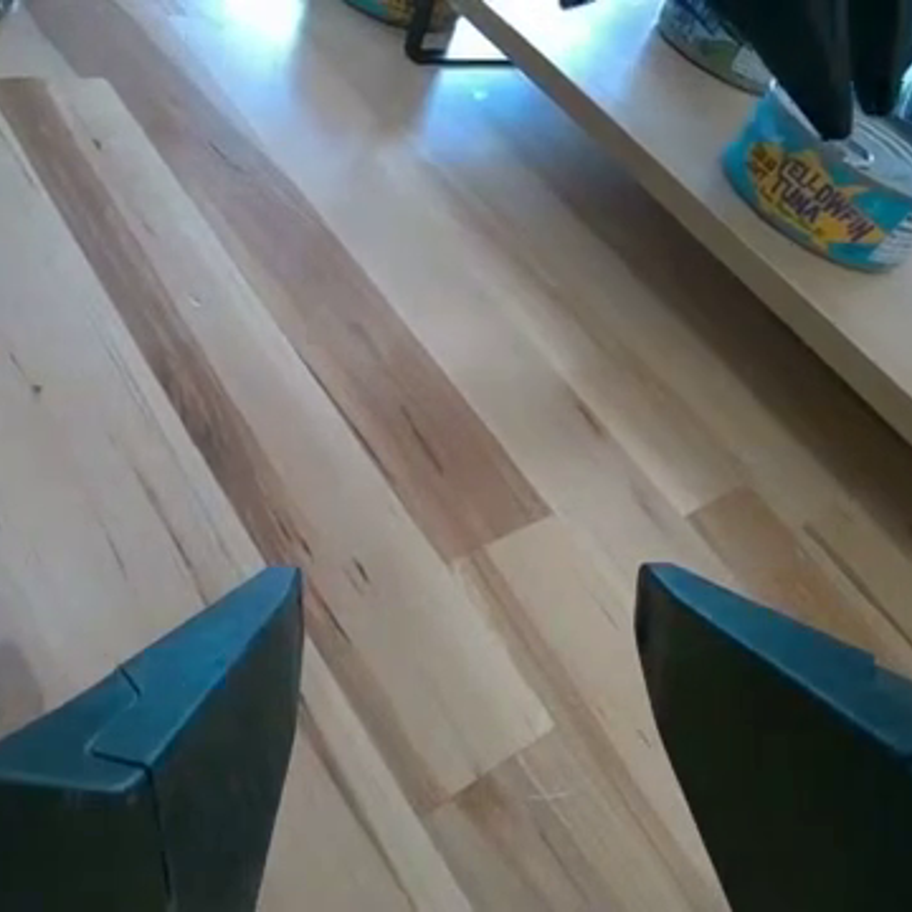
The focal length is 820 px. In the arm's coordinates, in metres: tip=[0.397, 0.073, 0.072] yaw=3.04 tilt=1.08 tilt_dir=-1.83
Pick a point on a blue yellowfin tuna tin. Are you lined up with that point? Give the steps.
Blue yellowfin tuna tin: at (852, 193)
Spot straight below the gripper: (337, 796)
Gap right in the image ~ 0.163 m
Gap up in the image ~ 0.205 m
Image right, in the arm's axes = (cos(yaw), sin(yaw)) = (cos(3.04), sin(3.04)) = (-0.995, 0.101)
Image up, in the arm's axes = (-sin(yaw), cos(yaw)) = (-0.101, -0.995)
Move = gap right * image right + gap up * image up = 0.163 * (-0.995, 0.101) + 0.205 * (-0.101, -0.995) = (-0.183, -0.188) m
Target = tip + move = (0.397, 0.073) + (-0.183, -0.188) = (0.214, -0.115) m
Distance to move = sqrt((-0.183)**2 + (-0.188)**2) = 0.262 m
Lined up (within 0.02 m)? 0.262 >= 0.02, so no
